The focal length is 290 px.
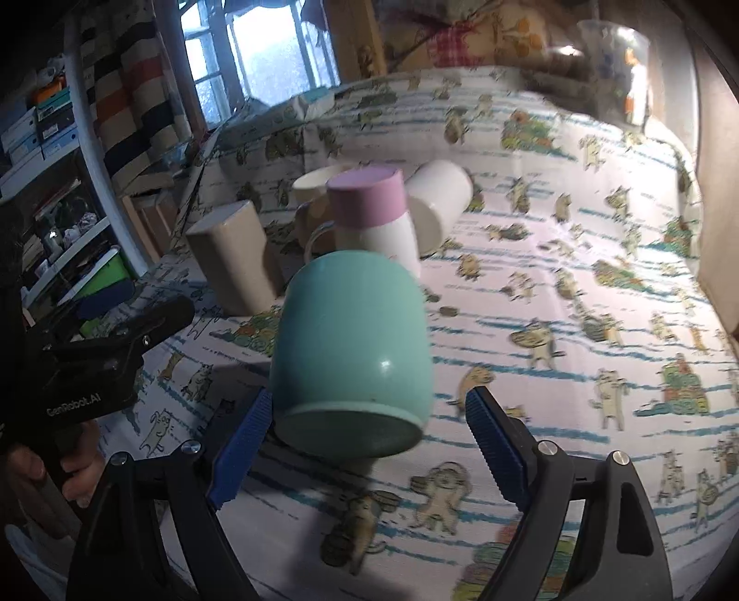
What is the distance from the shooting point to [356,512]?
0.13 metres

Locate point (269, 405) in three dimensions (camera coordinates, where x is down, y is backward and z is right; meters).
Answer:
(0.038, -0.107, -0.041)

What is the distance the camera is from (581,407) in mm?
145

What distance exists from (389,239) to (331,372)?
0.487 ft

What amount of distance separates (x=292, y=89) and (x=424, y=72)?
160.9 centimetres

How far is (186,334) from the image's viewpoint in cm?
27.6

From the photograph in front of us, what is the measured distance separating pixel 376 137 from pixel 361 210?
0.23 m

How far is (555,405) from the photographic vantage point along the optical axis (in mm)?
152

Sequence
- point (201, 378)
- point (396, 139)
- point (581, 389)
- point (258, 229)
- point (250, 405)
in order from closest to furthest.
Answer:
point (250, 405) < point (581, 389) < point (201, 378) < point (258, 229) < point (396, 139)

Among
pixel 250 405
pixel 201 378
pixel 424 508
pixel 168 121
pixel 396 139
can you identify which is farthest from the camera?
pixel 168 121

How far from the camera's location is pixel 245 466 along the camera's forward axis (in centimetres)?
7.8

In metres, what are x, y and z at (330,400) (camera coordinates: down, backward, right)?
(0.033, -0.104, -0.015)

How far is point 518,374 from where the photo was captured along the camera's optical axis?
6.96 inches

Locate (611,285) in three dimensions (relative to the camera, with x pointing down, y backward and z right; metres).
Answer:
(-0.029, -0.220, 0.257)

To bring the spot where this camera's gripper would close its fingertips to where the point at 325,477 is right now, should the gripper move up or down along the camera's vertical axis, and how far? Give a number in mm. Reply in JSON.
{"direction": "down", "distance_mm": 65}

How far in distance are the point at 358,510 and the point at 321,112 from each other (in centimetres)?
54.6

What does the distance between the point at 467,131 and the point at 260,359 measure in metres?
0.37

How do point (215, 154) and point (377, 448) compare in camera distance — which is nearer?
point (377, 448)

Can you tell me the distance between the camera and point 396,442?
12.6 centimetres

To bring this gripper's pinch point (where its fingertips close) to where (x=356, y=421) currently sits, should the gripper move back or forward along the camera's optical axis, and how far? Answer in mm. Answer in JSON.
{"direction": "back", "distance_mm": 20}

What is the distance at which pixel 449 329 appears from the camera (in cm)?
21.9

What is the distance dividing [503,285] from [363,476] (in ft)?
0.67

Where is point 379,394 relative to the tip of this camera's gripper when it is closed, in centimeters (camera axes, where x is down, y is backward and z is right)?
(-0.5, 2.3, 0.3)

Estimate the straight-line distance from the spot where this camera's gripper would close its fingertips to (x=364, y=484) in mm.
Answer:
68

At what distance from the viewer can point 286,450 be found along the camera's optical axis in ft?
0.55

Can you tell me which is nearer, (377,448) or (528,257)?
(377,448)

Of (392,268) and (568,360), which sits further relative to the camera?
(568,360)
